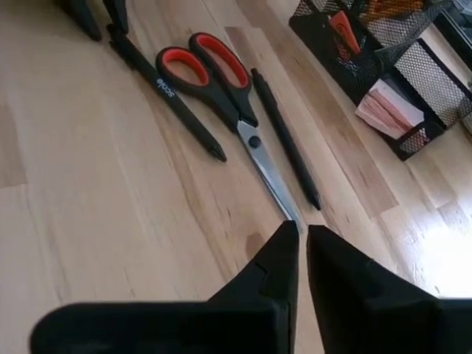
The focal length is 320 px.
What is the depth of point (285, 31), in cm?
35.4
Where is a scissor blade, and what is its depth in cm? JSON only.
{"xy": [248, 134], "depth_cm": 25.8}
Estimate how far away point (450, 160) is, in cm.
36.7
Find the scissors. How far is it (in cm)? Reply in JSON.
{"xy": [224, 93], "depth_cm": 26.9}
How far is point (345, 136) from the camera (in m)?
0.312
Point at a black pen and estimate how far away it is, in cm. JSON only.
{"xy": [122, 44], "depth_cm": 24.7}
